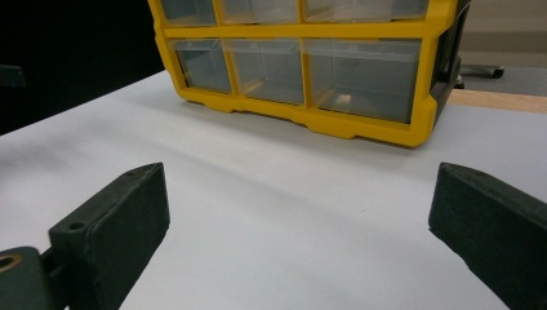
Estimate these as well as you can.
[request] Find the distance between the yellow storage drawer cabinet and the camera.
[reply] That's 10.5 inches.
